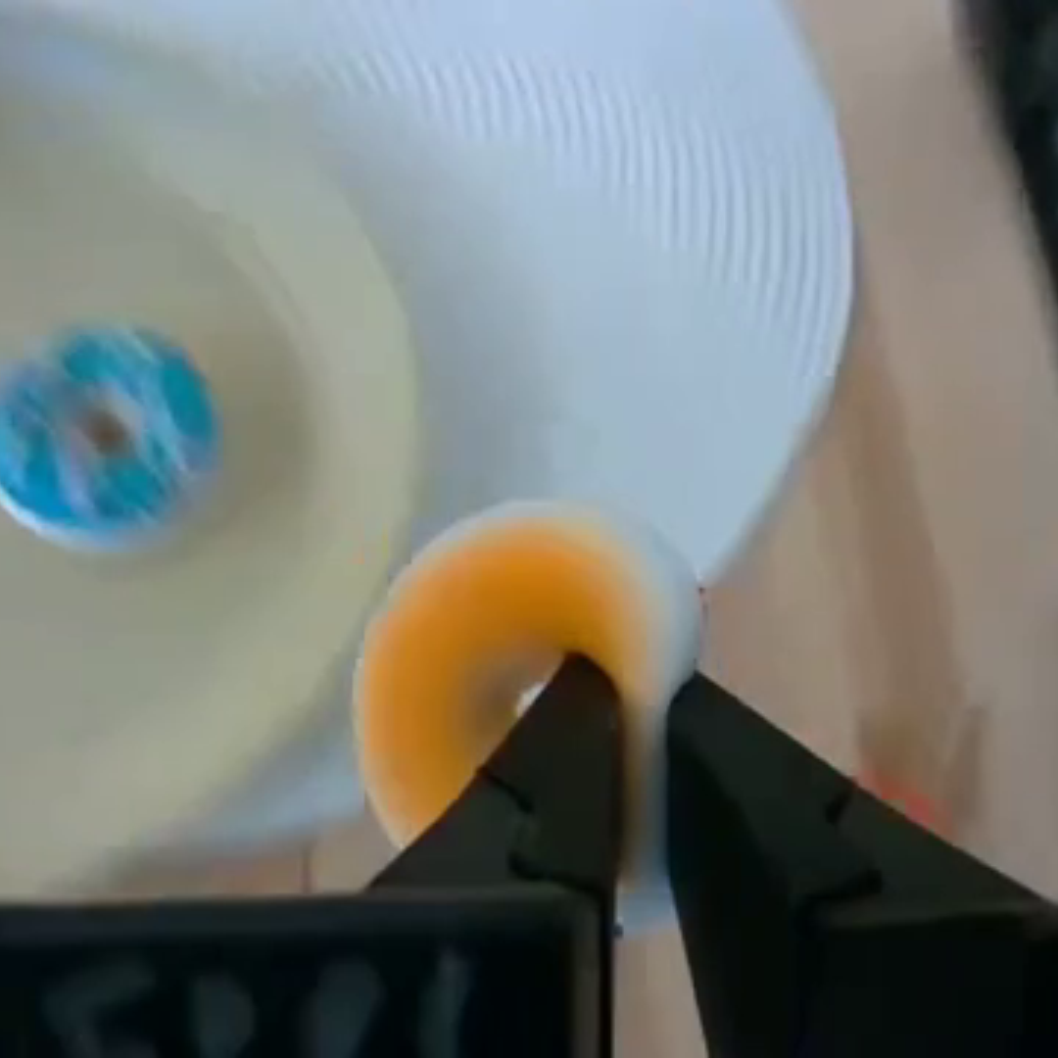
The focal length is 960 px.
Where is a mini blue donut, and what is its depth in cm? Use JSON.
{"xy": [98, 415], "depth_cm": 19.6}
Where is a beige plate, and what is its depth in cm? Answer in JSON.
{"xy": [7, 695], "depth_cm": 19.3}
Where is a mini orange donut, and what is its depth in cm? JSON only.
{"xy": [542, 583], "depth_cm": 10.6}
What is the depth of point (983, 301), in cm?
28.9
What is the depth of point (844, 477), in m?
0.261
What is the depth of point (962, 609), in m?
0.259
